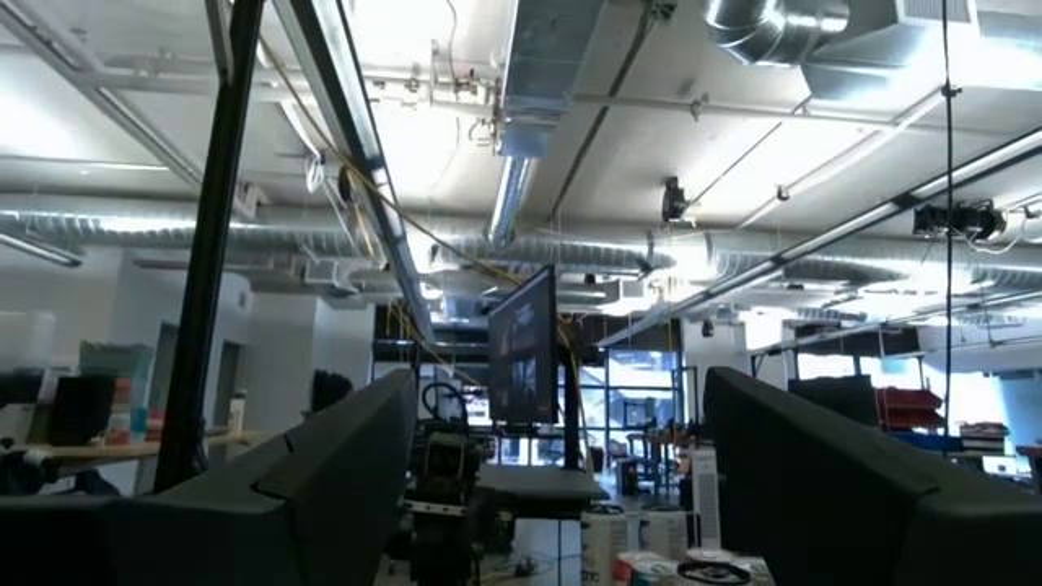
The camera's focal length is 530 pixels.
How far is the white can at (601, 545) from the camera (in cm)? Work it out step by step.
Real size ≈ 5.4 cm
Edge pixels: (582, 545), (627, 545)
Apparent size = 627 − 582 = 45 px
Depth = focal length × real size ÷ apparent size = 530 × 5.4 ÷ 45 = 63.6 cm
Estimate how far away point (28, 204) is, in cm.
389.2
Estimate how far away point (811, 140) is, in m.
3.332
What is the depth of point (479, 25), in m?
2.472
